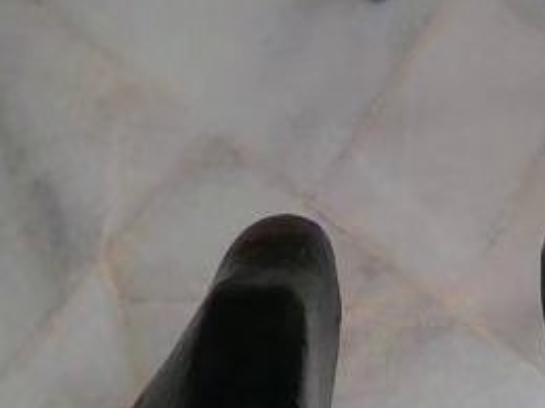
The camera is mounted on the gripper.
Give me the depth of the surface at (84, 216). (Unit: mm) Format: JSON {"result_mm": 762}
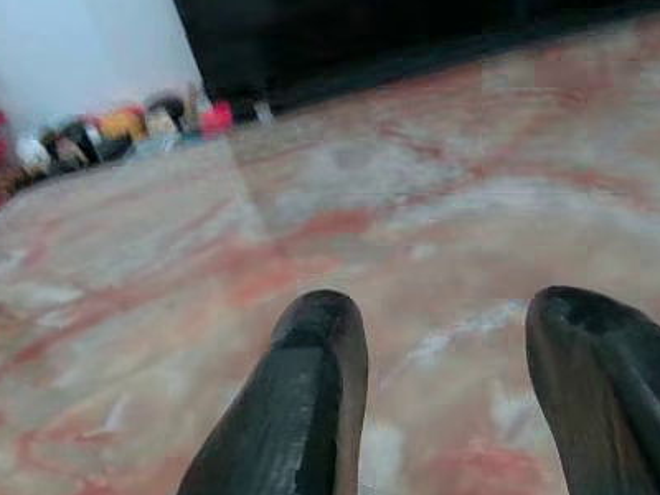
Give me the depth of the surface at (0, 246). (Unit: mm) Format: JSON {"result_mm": 709}
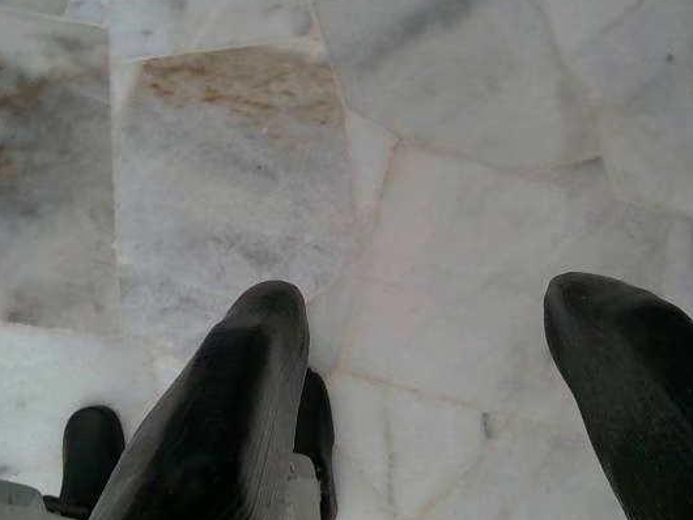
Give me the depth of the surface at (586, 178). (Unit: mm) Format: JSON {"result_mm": 721}
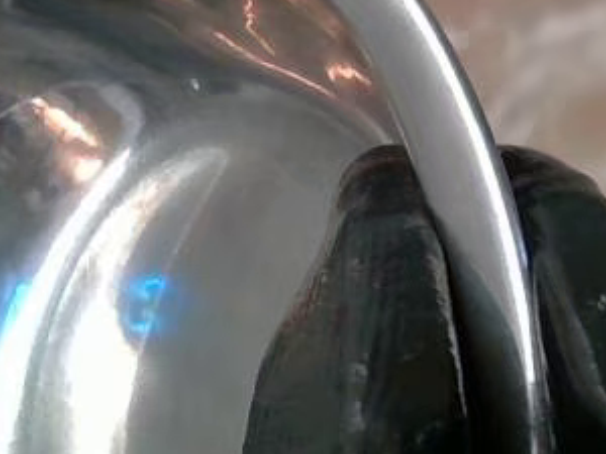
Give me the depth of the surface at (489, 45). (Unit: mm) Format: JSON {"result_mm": 298}
